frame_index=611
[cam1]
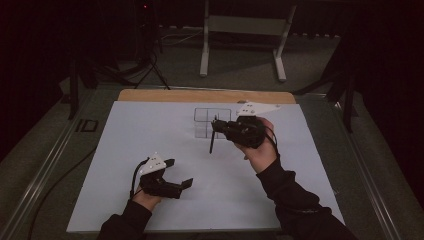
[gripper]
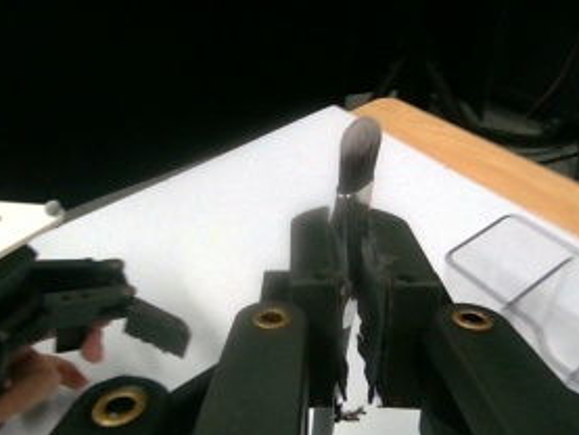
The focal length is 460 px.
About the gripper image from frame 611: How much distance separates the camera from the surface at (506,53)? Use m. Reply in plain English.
As far as I can tell, the surface at (506,53) is 1.505 meters from the camera.
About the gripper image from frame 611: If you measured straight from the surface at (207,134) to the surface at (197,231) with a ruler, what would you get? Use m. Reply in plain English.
Going straight from the surface at (207,134) to the surface at (197,231) covers 0.814 meters.
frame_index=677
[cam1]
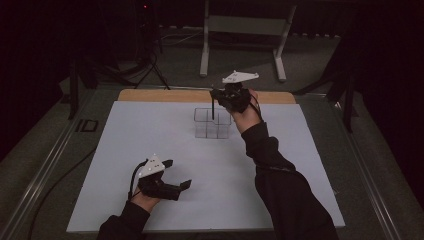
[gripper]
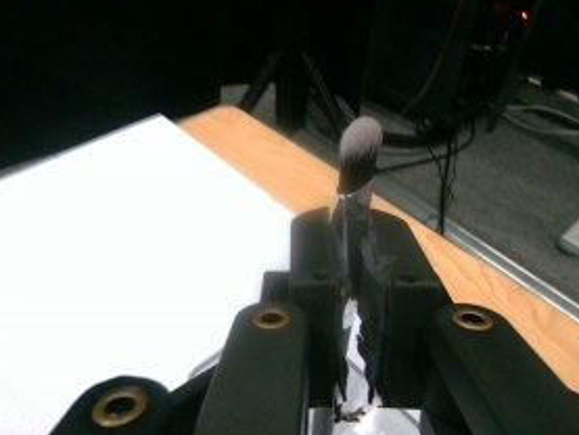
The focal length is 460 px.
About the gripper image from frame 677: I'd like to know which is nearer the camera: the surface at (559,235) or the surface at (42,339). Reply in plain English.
When the surface at (559,235) and the surface at (42,339) are compared by distance to the camera, the closer is the surface at (42,339).
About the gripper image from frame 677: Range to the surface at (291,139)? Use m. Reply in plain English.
Along the camera's viewing axis, the surface at (291,139) is 1.616 meters out.
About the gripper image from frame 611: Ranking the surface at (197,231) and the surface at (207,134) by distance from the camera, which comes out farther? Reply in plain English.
Of the surface at (197,231) and the surface at (207,134), the one with the larger depth is the surface at (207,134).
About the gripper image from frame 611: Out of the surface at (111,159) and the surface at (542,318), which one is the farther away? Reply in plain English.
Between the surface at (111,159) and the surface at (542,318), the greater distance from the camera belongs to the surface at (111,159).
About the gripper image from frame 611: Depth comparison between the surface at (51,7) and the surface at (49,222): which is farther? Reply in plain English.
For the surface at (51,7) versus the surface at (49,222), the deeper object is the surface at (51,7).
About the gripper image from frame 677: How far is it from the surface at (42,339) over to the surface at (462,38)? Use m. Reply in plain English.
The surface at (42,339) and the surface at (462,38) are 1.392 meters apart.
